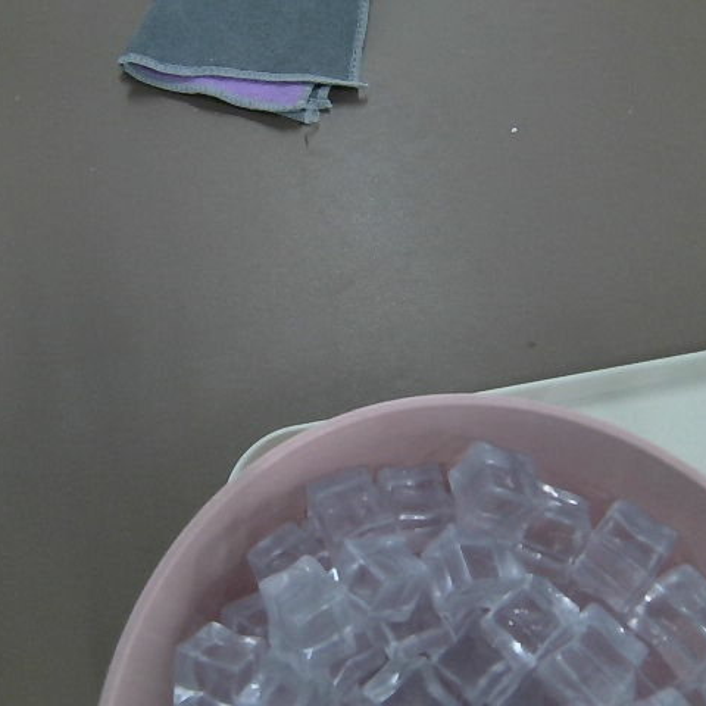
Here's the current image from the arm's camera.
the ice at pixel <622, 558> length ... 3.1 cm
